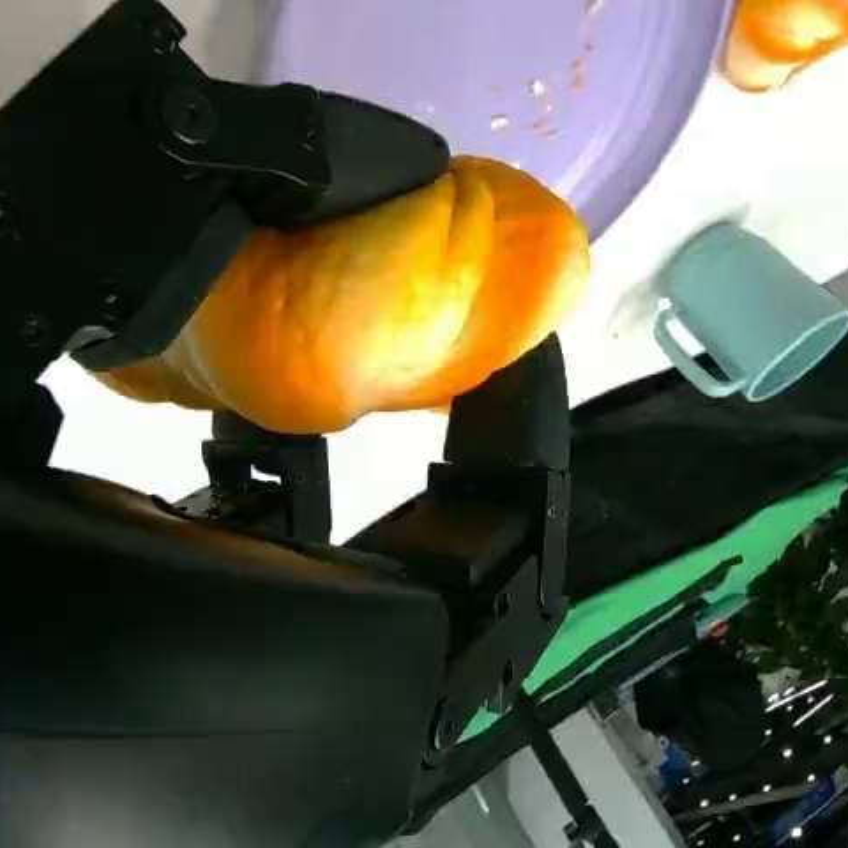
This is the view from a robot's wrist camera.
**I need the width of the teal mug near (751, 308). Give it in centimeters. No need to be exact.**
11 cm

